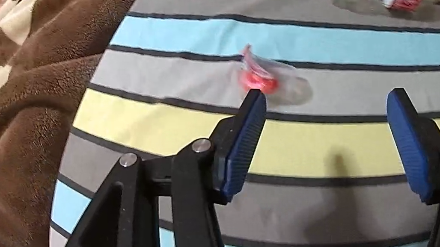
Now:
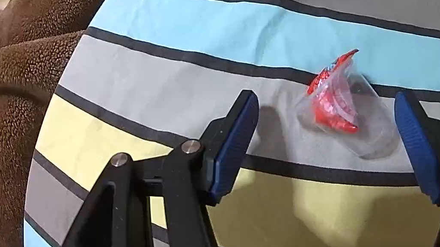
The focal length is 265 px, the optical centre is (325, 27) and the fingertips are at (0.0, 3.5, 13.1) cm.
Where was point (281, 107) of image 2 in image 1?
[233, 80]
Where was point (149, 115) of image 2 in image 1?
[155, 90]
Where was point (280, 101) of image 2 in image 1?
[232, 76]
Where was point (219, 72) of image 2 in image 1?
[198, 61]
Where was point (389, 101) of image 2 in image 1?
[304, 71]
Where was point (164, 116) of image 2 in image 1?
[165, 91]
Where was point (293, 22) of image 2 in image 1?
[242, 28]
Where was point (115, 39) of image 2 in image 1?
[130, 50]
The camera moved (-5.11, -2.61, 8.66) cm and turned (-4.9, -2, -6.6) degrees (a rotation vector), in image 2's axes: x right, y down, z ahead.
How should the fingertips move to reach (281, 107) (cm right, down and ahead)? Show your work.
In image 1: (233, 80)
Lens distortion: small
Corrected for the turn = (233, 80) rotated by (4.9, 2, 6.6) degrees = (240, 46)
Parallax in y = 46 - 107 = -61 px
Pixels from centre = 46 - 27 = 19 px
Depth = (focal length * move down - pixels from centre * move ahead) / parallax = (265 * (-2.61) - 19 * 8.66) / (-61) = (-691.65 - 164.54) / (-61) = -856.19 / (-61) = 14.0 cm
Right of the camera ≈ -2.4 cm
Down from the camera ≈ 4.4 cm
Offset = (right, down, depth) - fingertips = (-2.4, 4.4, 14.0) - (0.0, 3.5, 13.1) = (-2.4, 0.9, 0.9) cm
Between the fingers? maybe
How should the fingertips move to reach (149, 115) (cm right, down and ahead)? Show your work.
In image 1: (155, 90)
Lens distortion: too large to triangulate
Estimated depth ≈ 11.4 cm
Right of the camera ≈ -9.5 cm
Down from the camera ≈ 4.8 cm
Offset = (right, down, depth) - fingertips = (-9.5, 4.8, 11.4) - (0.0, 3.5, 13.1) = (-9.5, 1.3, -1.7) cm
Between the fingers? no
